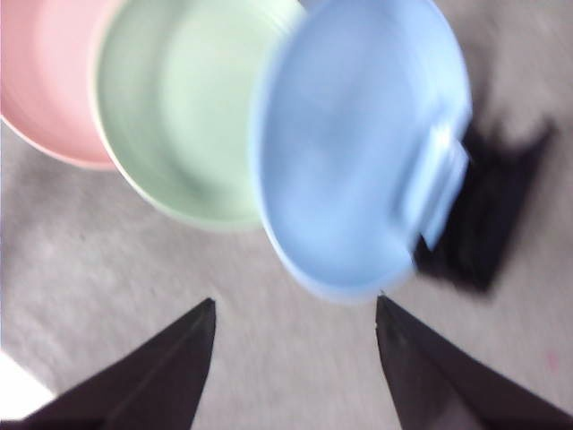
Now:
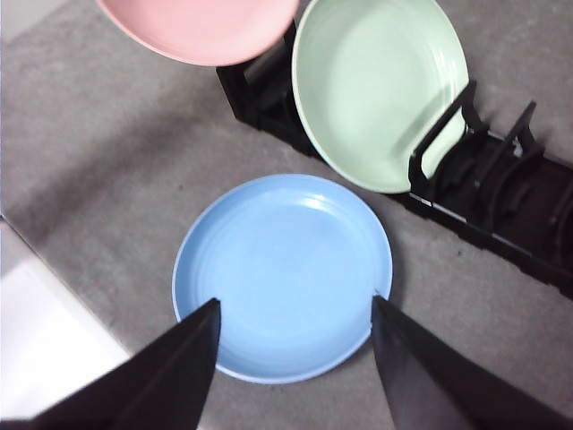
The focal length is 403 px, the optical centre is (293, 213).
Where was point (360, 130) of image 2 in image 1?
[225, 157]
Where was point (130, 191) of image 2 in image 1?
[38, 250]
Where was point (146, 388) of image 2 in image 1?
on the gripper
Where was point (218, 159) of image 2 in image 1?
[110, 195]
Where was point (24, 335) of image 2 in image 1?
out of view
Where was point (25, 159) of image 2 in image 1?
out of view
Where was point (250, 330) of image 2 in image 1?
hidden
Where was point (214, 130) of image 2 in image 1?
hidden
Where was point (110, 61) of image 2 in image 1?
out of view
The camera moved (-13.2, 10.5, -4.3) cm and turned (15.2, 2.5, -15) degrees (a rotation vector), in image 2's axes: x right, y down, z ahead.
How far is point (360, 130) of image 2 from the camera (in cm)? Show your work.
Same point in image 1: (225, 157)
Lens distortion: small
Without the rotation = (225, 157) rotated by (-15.2, -2.5, 15) degrees = (210, 245)
Disparity in x = 210 - 360 = -150 px
Pixels from centre = 210 - 293 = -83 px
Depth = (focal length * move right - pixels from centre * move ahead) / disparity = (403 * (-13.2) - (-83) * (-4.3)) / (-150) = (-5319.6 - 356.9) / (-150) = -5676.5 / (-150) = 37.8 cm
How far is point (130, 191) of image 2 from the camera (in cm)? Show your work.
Same point in image 1: (38, 250)
Lens distortion: small
Without the rotation = (38, 250) rotated by (-15.2, -2.5, 15) degrees = (-13, 288)
Disparity in x = -13 - 130 = -143 px
Pixels from centre = -13 - 293 = -306 px
Depth = (focal length * move right - pixels from centre * move ahead) / disparity = (403 * (-13.2) - (-306) * (-4.3)) / (-143) = (-5319.6 - 1315.8) / (-143) = -6635.4 / (-143) = 46.4 cm
